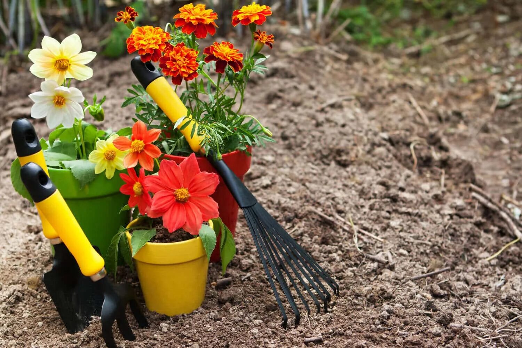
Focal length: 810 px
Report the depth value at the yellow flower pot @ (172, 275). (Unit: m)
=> ~0.963 meters
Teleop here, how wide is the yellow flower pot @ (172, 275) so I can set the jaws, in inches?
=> ~3.4 inches
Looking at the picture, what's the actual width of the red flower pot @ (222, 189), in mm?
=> ~132 millimeters
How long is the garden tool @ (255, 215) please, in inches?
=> ~15.2 inches
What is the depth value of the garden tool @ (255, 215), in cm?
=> ~99.1 centimeters
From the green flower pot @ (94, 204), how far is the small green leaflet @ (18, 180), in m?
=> ~0.096 meters
